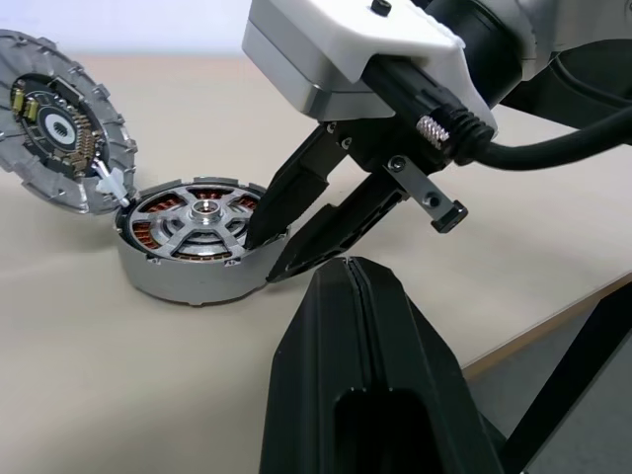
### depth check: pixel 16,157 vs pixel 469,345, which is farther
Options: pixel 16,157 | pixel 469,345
pixel 469,345

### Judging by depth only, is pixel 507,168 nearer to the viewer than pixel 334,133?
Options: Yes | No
Yes

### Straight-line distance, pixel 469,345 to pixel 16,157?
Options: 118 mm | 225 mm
225 mm

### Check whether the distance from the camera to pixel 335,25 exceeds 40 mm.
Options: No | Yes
Yes

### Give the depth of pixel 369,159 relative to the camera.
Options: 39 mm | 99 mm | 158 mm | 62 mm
158 mm

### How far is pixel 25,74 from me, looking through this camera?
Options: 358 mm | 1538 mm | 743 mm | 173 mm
173 mm

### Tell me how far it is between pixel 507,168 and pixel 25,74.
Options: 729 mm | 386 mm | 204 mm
204 mm

